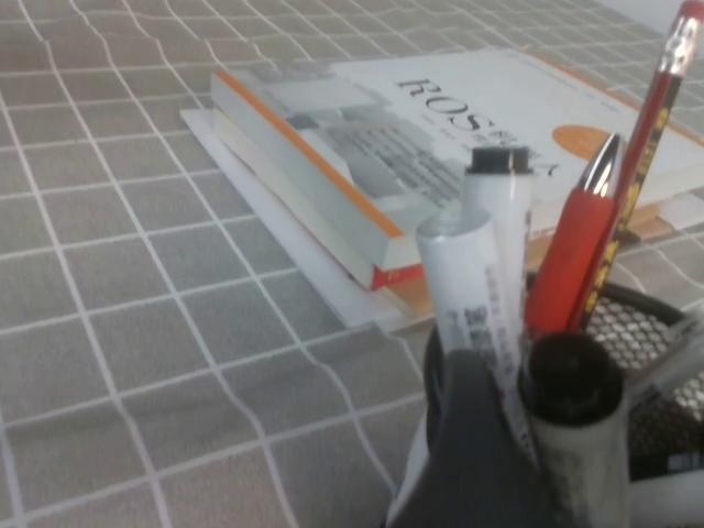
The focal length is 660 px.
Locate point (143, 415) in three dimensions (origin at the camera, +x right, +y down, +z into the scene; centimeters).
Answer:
(-7.4, 5.4, 24.9)

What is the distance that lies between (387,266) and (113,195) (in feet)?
0.517

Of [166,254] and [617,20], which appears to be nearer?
[166,254]

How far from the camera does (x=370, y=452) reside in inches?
9.89

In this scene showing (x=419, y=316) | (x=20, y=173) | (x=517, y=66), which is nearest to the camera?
(x=419, y=316)

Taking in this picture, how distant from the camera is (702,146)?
0.426 m

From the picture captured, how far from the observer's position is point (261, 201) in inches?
14.71

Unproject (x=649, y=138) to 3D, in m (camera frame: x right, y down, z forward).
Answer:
(0.079, -0.035, 0.174)

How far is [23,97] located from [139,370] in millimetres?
249

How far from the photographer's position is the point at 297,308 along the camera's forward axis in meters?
0.309

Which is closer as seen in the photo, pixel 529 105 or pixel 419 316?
pixel 419 316

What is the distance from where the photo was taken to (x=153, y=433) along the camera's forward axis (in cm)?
24.3

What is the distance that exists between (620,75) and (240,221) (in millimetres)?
460

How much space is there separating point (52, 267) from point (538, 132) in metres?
0.283

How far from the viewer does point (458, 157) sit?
0.363 metres

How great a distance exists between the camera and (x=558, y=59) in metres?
0.653

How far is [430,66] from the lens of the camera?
0.467m

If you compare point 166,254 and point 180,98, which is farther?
point 180,98

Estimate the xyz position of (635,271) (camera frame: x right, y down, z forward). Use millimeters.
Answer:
(165, 0, 379)

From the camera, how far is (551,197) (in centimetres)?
34.6

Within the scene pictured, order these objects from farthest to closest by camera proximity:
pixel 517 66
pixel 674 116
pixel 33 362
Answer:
pixel 674 116
pixel 517 66
pixel 33 362

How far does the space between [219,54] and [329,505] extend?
1.315 ft

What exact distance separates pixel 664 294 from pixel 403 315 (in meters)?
0.156
